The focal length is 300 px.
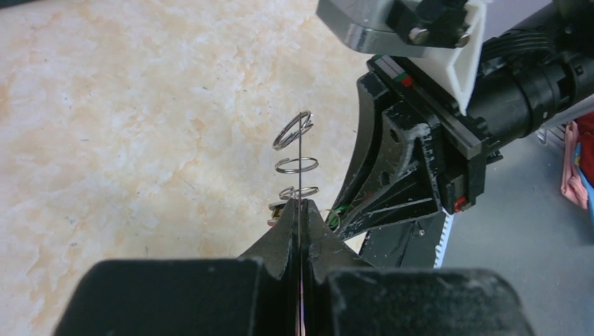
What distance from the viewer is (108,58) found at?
15.08 inches

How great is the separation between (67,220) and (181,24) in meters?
0.302

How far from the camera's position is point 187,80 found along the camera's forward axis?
16.27 inches

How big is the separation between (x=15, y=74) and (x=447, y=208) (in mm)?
460

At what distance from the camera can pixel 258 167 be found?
1.340ft

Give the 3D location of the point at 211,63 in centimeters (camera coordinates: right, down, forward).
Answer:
(-13.1, -15.1, 43.5)

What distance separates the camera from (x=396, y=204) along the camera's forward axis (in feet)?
0.653

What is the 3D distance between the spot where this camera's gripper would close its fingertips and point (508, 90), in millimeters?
122

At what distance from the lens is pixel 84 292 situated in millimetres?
32

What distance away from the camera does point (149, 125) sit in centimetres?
37.4

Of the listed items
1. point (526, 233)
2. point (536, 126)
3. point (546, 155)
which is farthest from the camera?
point (546, 155)

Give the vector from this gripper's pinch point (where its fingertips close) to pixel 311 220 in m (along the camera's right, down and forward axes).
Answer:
(0.004, 0.000, -0.036)

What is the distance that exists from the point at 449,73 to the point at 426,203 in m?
0.100

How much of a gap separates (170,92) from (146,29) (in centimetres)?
10.5

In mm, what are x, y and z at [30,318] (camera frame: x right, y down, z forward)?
(-250, 139, 276)

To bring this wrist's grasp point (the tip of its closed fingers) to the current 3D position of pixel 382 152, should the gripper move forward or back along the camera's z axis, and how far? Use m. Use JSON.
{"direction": "forward", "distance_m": 0.019}

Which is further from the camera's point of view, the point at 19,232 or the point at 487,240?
the point at 487,240

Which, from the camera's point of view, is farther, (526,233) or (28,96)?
(526,233)

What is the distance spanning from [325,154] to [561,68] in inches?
12.53

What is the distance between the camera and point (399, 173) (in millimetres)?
160

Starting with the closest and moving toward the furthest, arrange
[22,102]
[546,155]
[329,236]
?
[329,236]
[22,102]
[546,155]

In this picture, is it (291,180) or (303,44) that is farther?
(303,44)

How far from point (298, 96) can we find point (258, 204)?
0.608ft

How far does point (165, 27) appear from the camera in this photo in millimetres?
428

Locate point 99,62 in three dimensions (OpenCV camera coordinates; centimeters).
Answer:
(-25.5, -13.3, 37.7)

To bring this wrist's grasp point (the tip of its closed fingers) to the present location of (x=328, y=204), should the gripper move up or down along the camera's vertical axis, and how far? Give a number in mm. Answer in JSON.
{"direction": "down", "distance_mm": 32}

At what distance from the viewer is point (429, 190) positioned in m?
0.186
